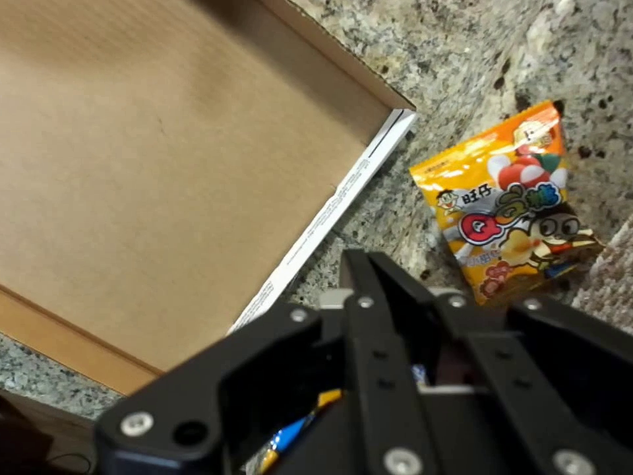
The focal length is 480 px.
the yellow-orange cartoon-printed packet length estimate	10.8 cm
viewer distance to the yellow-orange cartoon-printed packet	28.9 cm
